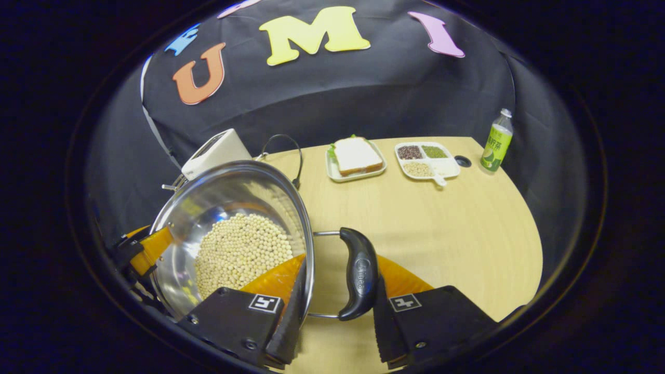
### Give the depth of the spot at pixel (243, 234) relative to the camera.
Approximately 8.1 in.

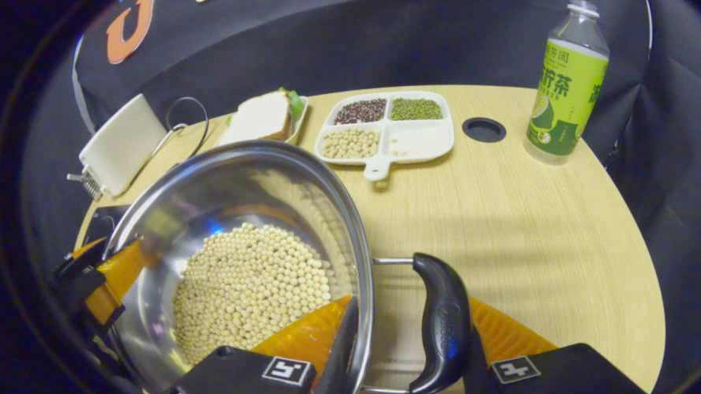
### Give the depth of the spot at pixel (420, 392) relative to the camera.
Approximately 2.9 in.

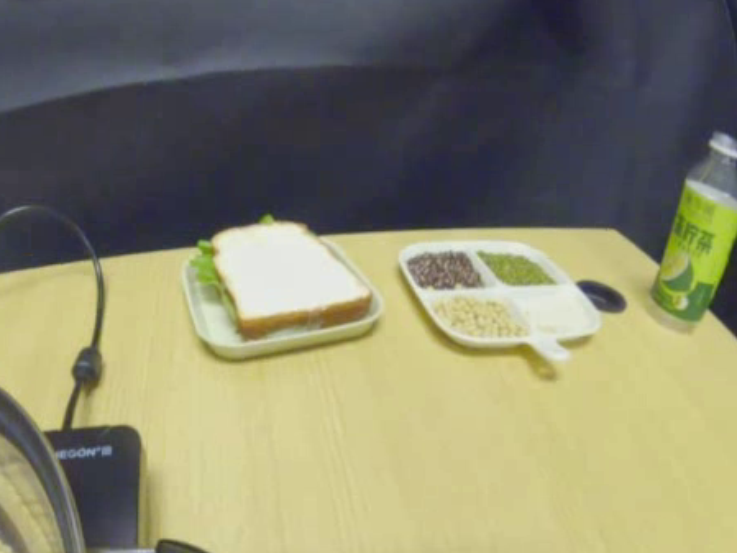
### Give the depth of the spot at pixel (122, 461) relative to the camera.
Approximately 8.4 in.

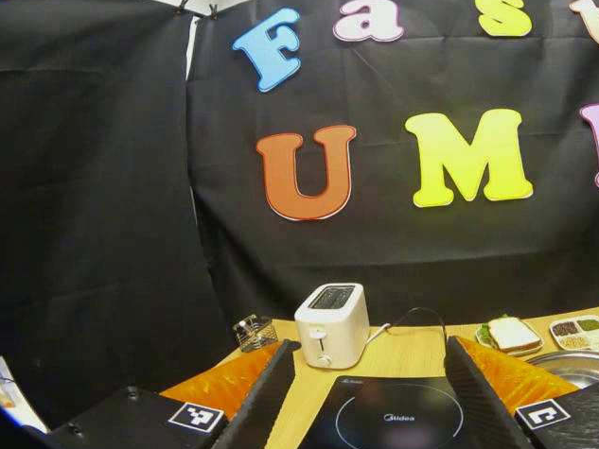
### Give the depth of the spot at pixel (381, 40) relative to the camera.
Approximately 29.8 in.

